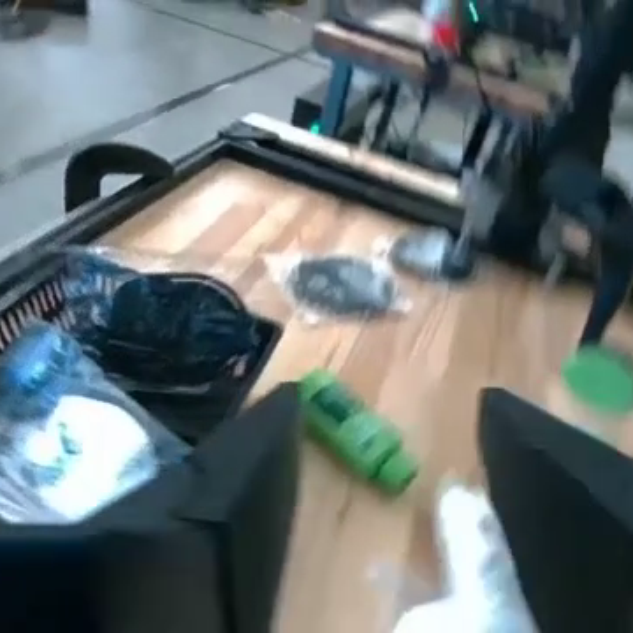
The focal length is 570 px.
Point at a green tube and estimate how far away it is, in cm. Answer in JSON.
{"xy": [354, 431], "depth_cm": 37.0}
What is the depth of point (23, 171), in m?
2.485
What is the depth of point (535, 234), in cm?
67.8
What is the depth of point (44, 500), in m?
0.270
